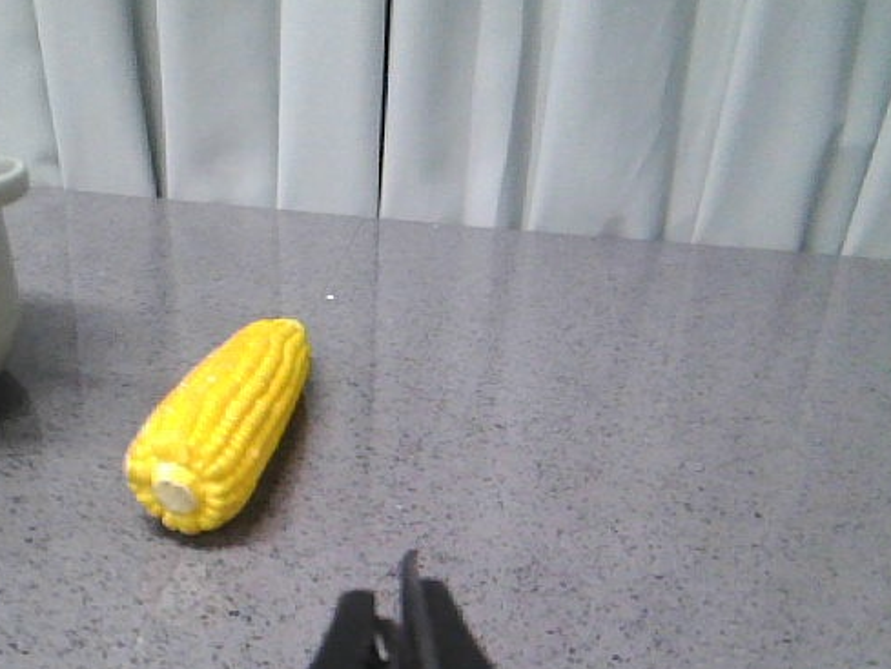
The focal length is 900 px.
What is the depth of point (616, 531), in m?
0.381
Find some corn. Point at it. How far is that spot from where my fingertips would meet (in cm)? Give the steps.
Where the fingertips would meet: at (401, 655), depth ≈ 11.7 cm
Corn: at (199, 452), depth ≈ 34.2 cm
Ahead = object depth - fingertip depth = 34.2 - 11.7 = 22.5 cm
Right of the fingertips ≈ -7.1 cm
Down from the fingertips ≈ -1.5 cm
Total distance = sqrt(ahead^2 + right^2 + down^2) = sqrt(22.5^2 + (-7.1)^2 + (-1.5)^2) = 23.6 cm
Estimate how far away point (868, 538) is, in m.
0.387
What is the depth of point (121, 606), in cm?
32.5
